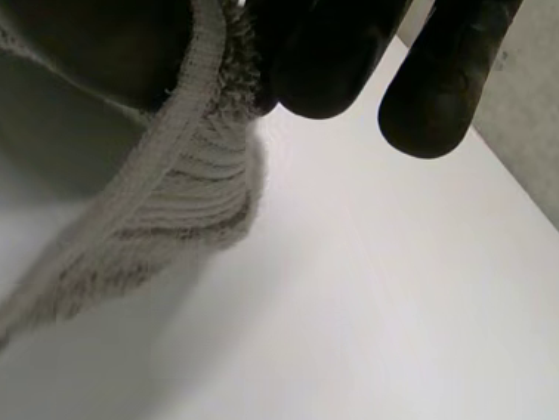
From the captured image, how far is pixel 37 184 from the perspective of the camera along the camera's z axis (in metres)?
0.25

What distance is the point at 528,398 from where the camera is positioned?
16.85 inches

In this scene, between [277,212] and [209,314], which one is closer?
[209,314]

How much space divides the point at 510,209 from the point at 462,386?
283 millimetres

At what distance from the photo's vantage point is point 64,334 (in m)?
0.23

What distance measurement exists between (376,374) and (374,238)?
0.339 ft

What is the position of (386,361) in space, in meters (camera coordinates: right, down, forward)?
(0.061, 0.086, 0.347)

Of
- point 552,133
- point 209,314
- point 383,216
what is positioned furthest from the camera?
point 552,133

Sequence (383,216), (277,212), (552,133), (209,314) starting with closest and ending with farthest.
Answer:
(209,314) < (277,212) < (383,216) < (552,133)

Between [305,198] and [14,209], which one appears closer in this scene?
[14,209]

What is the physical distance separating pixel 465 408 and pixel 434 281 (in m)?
0.09

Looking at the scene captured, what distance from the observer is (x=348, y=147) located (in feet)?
1.51

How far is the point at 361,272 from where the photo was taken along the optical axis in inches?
14.89

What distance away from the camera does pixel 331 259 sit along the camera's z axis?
0.36 metres

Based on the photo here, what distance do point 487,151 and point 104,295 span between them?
53.4 cm

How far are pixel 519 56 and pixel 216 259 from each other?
489mm

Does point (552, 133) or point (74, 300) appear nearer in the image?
point (74, 300)

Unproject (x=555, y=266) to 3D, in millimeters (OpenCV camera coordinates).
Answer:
(272, 55, 601)

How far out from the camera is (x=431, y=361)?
0.38 metres

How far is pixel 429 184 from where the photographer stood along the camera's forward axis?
1.701 feet

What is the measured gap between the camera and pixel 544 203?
2.213 feet

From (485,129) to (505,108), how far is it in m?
0.03

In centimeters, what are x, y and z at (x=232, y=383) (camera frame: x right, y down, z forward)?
(-2.1, 7.8, 26.9)
